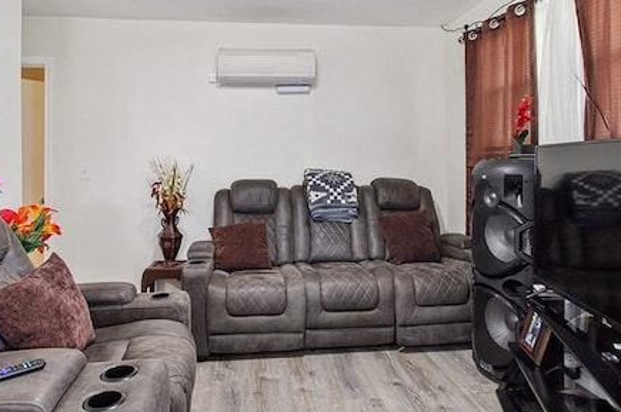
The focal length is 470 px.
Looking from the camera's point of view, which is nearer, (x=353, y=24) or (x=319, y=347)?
(x=319, y=347)

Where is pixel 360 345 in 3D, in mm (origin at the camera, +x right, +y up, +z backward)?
(340, -953, -3297)

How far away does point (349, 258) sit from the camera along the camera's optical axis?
3.88m

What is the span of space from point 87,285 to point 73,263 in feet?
5.98

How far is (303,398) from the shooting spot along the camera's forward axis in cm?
261

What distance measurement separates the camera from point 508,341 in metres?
2.64

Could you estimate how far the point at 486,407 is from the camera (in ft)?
8.21

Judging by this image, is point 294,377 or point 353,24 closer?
point 294,377

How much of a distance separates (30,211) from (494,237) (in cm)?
246

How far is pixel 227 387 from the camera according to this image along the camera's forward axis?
9.05 ft

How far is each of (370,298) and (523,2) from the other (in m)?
2.18

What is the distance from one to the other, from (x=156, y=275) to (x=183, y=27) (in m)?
2.15

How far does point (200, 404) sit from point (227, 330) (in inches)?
25.3

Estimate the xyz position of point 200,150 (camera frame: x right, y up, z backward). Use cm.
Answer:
(-97, 49, -413)

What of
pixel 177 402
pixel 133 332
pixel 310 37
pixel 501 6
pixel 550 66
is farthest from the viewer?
pixel 310 37

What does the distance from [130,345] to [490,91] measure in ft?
9.56

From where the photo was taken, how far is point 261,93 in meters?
4.18

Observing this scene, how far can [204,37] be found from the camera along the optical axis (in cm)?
409

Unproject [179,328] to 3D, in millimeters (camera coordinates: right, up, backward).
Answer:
(-634, -589, -2307)

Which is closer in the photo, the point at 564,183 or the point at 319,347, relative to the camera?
the point at 564,183

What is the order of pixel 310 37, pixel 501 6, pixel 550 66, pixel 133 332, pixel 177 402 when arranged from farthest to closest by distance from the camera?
pixel 310 37 > pixel 501 6 > pixel 550 66 > pixel 133 332 > pixel 177 402

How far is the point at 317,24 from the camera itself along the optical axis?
4.21 m

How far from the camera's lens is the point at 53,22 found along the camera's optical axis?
390 cm
